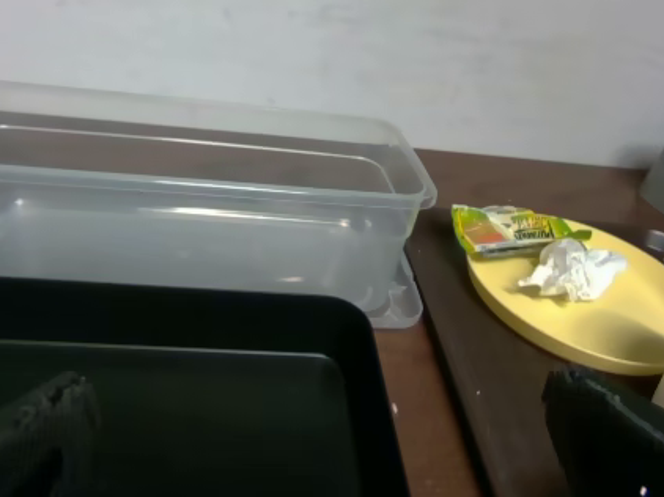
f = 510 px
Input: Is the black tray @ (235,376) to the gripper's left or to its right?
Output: Left.
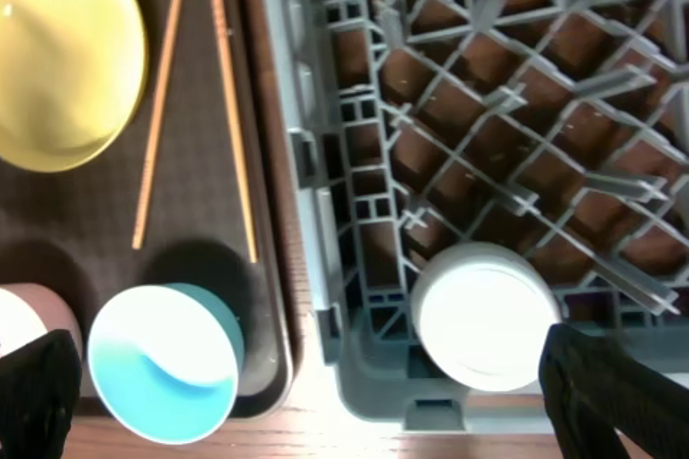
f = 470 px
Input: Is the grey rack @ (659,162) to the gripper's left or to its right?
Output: Right.
